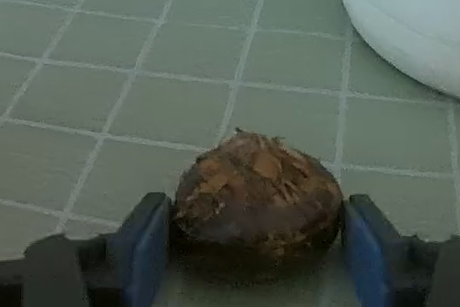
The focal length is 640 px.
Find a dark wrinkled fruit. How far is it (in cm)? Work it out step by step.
Position in the image: (256, 211)
Opposite edges: (242, 276), (274, 137)
Size in the image = sqrt((274 - 242)**2 + (276 - 137)**2) = 143 px
Actual size ~ 3.6 cm
Depth = focal length * actual size / size in the image = 640 * 3.6 / 143 = 16.1 cm
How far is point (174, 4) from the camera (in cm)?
26.5
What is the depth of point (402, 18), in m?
0.21
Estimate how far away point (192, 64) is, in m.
0.23
